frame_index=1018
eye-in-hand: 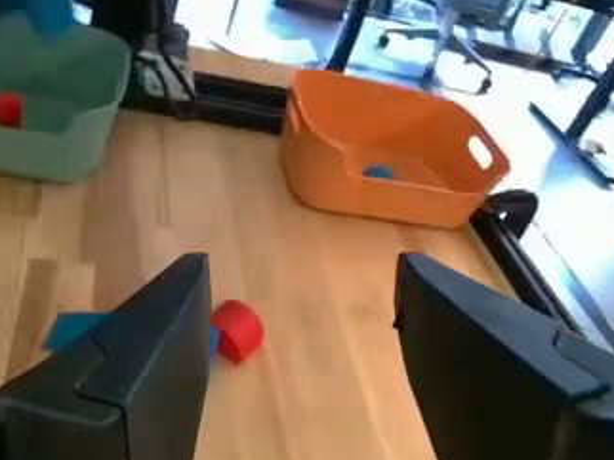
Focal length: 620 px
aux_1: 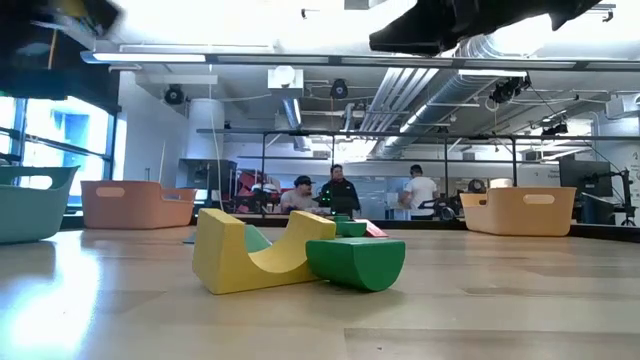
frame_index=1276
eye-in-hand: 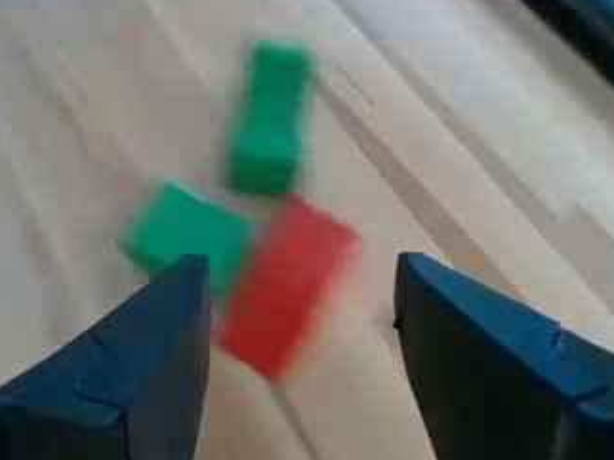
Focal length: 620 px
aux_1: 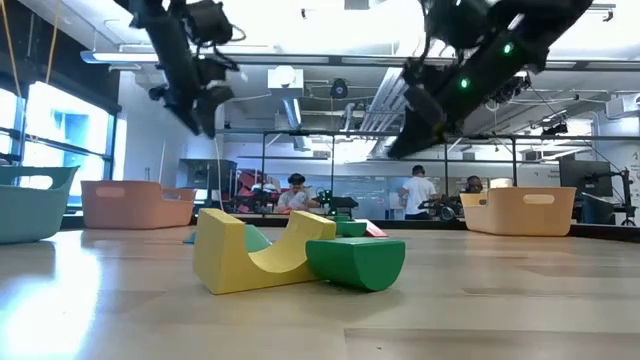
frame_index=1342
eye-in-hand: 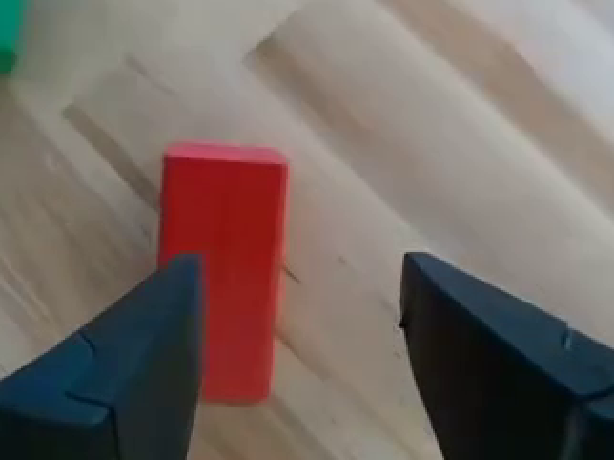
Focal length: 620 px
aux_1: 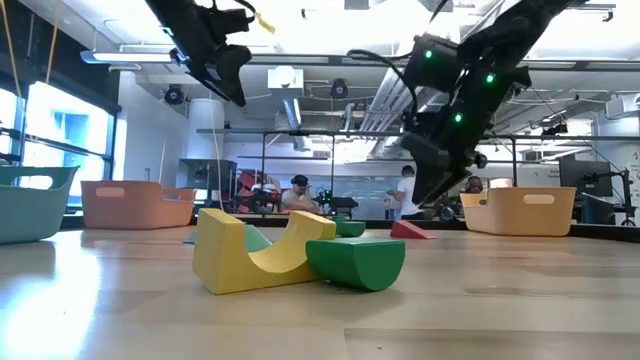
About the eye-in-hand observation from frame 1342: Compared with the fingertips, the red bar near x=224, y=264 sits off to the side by 17 millimeters to the left.
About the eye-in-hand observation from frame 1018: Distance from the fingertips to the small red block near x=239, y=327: 297 millimeters.
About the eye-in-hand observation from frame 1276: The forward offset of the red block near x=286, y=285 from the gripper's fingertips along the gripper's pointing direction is 95 millimeters.
